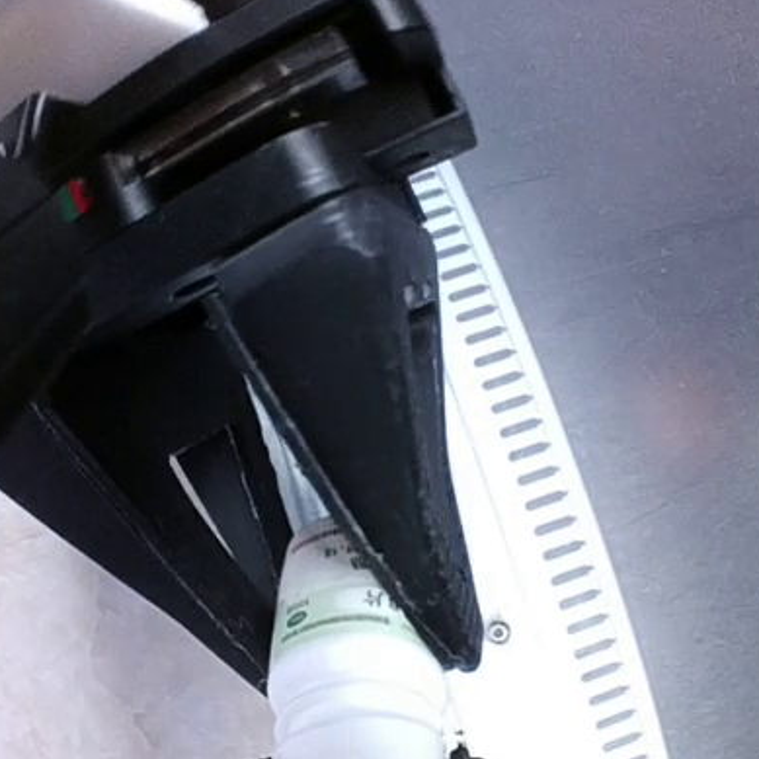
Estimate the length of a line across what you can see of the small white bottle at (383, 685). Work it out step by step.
True span ≈ 2.6 cm
Edge pixels: (270, 685), (445, 685)
Span in pixels = 445 - 270 = 175 px
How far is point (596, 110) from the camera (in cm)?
31.2
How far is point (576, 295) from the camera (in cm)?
29.5
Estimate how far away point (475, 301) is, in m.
0.30
